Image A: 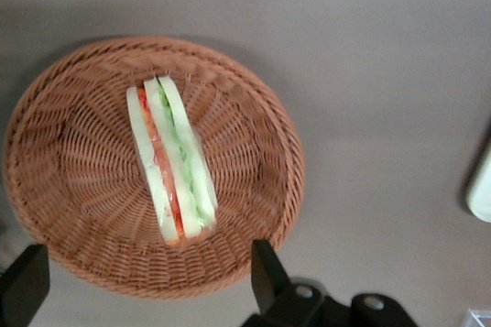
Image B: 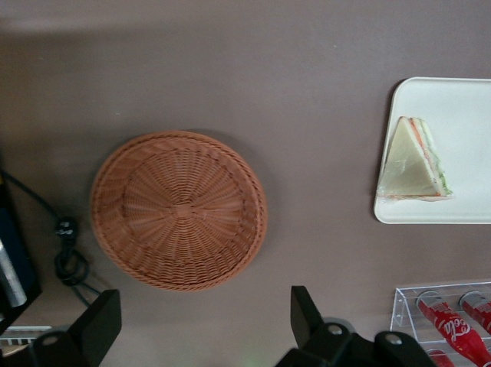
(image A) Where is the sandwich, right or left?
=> Left.
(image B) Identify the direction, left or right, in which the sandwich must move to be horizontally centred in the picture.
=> Left.
